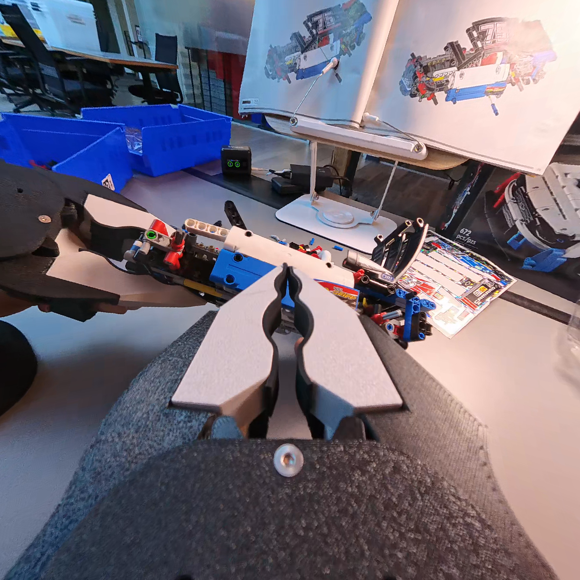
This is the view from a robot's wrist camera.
Find the depth of point (455, 60). Roughly is fine. Don't use digits.
Three hundred four millimetres.
Find the depth of point (339, 406). Roughly is fine. Don't use digits.
Sixty-seven millimetres.
Find the depth of the instruction booklet located at (408, 62). Roughly is fine. Don't use digits.
Three hundred twenty millimetres.
